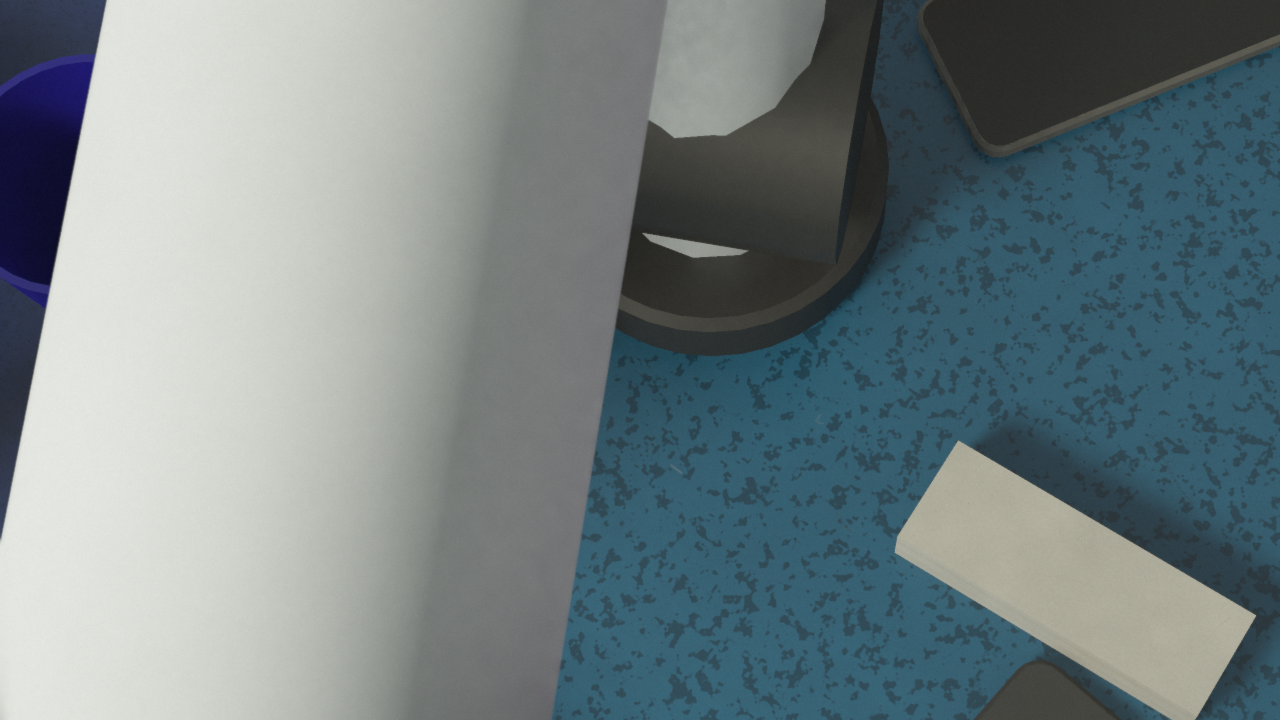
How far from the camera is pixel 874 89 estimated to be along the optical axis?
95.8cm

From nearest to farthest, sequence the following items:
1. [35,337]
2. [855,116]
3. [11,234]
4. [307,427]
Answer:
[307,427]
[855,116]
[11,234]
[35,337]

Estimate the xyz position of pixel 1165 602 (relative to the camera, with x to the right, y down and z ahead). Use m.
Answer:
(0.185, 0.085, 0.863)

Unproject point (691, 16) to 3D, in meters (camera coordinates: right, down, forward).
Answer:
(0.016, -0.106, 0.755)

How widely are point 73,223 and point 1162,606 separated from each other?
0.60 m

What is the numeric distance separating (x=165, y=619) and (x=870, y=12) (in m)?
0.56

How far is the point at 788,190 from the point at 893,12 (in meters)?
0.18

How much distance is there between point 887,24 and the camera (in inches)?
38.07

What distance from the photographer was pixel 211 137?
0.31 metres

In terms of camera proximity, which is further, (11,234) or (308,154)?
(11,234)

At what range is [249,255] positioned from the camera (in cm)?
30.5

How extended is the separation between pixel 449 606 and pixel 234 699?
1.15 inches

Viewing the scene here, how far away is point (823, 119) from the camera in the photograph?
808 millimetres

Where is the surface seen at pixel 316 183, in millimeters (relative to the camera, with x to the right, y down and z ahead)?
(-40, -22, 305)

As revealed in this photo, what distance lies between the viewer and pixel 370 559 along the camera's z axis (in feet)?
0.99

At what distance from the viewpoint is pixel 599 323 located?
1.090 feet

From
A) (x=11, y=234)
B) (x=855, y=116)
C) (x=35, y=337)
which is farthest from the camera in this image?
(x=35, y=337)

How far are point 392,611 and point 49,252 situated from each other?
2.128 ft

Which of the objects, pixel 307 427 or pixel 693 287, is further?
pixel 693 287

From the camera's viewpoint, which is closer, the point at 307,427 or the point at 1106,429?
the point at 307,427

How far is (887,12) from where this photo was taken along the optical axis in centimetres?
96.9

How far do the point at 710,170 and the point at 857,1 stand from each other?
75mm

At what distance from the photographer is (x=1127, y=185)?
3.081ft
